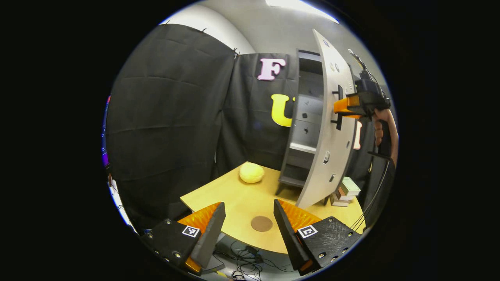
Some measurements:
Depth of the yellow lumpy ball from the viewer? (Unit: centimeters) 79.6 centimeters
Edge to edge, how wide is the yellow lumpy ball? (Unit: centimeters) 16.5 centimeters
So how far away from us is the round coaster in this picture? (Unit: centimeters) 44.2 centimeters
